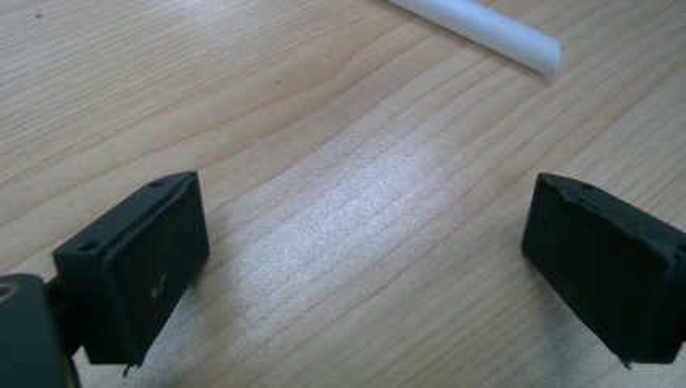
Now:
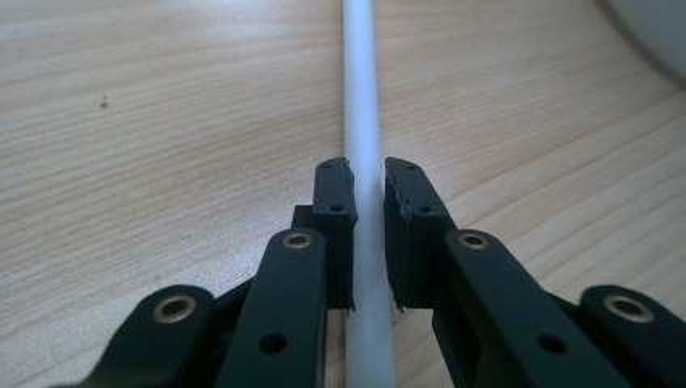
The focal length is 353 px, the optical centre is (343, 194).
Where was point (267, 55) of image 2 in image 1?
out of view
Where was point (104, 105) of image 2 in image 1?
[39, 16]
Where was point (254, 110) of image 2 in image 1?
out of view
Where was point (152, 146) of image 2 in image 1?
[88, 41]
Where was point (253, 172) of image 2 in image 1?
[182, 47]
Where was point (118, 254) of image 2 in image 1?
[68, 127]
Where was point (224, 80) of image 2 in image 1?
out of view
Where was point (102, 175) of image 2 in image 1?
[46, 70]
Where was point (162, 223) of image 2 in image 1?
[104, 99]
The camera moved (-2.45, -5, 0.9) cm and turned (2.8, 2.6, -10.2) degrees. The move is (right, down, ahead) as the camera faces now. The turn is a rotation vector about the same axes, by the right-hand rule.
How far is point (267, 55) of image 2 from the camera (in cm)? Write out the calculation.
In image 1: out of view, so can't triangulate
Estimated depth ≈ 14.2 cm
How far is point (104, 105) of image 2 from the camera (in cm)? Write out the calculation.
In image 1: (39, 16)
Lens distortion: small
Corrected for the turn = (39, 16) rotated by (-2.8, -2.6, 10.2) degrees = (55, -22)
Disparity in y = -22 - 105 = -127 px
Pixels from centre = -22 - 194 = -216 px
Depth = (focal length * move down - pixels from centre * move ahead) / disparity = (353 * (-5) - (-216) * 0.9) / (-127) = (-1765 - (-194.4)) / (-127) = -1570.6 / (-127) = 12.4 cm
